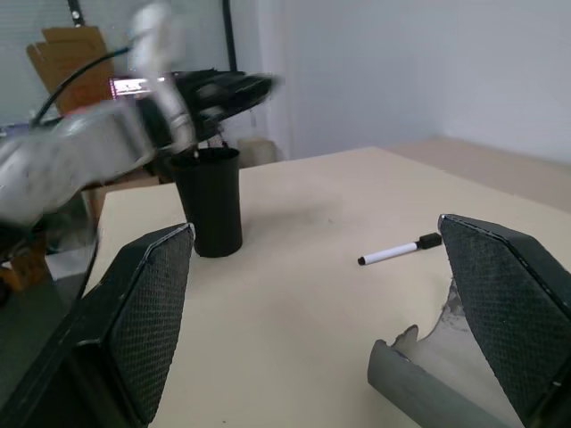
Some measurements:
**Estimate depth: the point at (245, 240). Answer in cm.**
43.9cm

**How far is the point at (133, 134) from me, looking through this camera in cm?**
30.1cm

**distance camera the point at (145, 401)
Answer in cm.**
6.6cm

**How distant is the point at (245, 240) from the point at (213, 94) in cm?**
18.8cm

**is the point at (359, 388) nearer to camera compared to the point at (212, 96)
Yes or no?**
Yes

